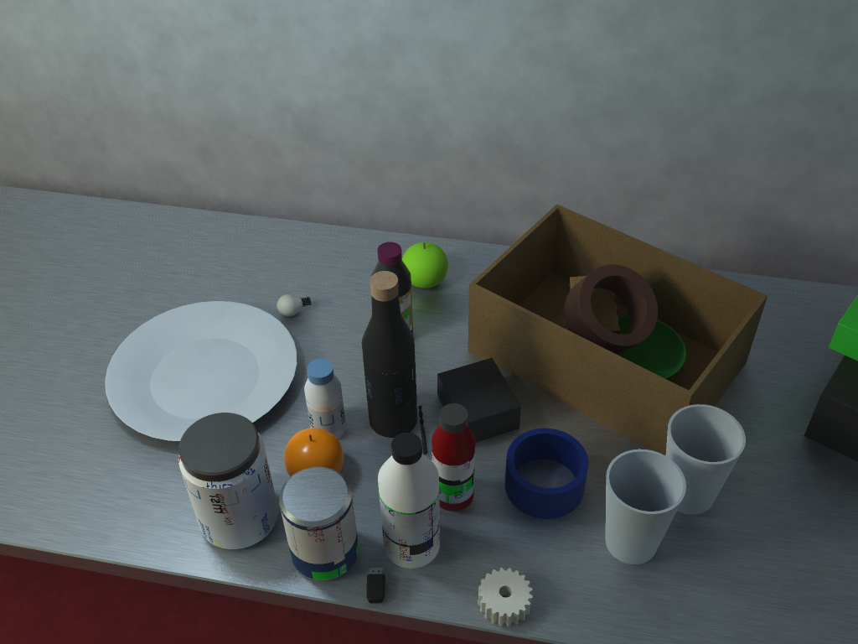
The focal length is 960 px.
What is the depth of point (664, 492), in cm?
101.2
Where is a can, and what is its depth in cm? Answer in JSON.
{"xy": [319, 522], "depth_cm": 94.9}
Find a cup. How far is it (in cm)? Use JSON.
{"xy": [704, 444], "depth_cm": 107.7}
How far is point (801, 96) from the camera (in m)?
1.370
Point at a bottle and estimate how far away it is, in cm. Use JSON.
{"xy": [389, 361], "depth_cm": 106.5}
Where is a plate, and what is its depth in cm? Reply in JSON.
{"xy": [199, 367], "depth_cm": 124.3}
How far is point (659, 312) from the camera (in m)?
1.274
